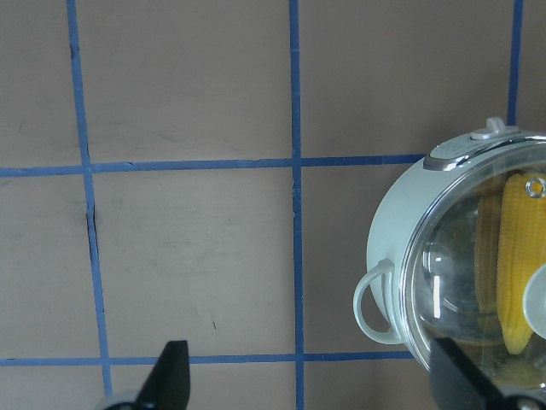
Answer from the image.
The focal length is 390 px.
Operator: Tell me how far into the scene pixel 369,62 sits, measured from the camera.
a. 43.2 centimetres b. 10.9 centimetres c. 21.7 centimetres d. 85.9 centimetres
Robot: a
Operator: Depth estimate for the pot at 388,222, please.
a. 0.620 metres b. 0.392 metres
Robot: b
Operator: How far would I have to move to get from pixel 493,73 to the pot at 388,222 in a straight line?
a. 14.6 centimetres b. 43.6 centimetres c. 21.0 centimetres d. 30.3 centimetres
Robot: c
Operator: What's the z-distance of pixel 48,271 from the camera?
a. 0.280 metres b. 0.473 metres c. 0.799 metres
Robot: b
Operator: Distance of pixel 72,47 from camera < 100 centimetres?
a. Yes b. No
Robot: a
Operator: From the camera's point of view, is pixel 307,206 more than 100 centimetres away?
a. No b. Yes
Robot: a
